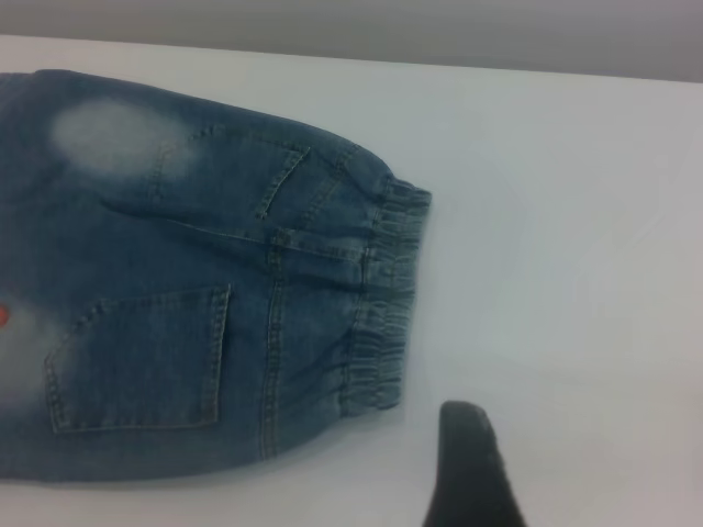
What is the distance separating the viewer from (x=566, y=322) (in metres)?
0.51

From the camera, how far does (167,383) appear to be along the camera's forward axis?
47.8cm

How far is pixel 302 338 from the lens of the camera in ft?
1.61

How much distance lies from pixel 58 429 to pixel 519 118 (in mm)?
484

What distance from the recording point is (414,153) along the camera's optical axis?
2.058 feet

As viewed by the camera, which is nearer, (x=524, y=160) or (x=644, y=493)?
(x=644, y=493)

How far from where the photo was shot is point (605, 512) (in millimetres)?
420

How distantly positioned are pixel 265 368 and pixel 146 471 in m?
0.10

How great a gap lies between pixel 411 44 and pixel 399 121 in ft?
0.54

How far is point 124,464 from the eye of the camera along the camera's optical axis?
1.468ft

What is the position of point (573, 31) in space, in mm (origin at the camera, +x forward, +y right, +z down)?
(729, 247, -258)

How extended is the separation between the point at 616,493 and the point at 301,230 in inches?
11.84

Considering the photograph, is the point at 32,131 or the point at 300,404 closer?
the point at 300,404

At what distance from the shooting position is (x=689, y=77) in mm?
747

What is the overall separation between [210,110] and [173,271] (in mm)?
202

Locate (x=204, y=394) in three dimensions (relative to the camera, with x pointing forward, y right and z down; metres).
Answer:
(0.470, -0.099, 0.088)

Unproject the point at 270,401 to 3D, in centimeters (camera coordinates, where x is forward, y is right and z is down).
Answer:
(46.4, -5.2, 9.2)

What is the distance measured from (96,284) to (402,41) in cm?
45.0

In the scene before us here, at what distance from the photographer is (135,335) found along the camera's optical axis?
504mm

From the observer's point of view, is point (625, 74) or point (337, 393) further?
point (625, 74)

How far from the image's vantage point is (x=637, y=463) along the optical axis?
0.44 meters
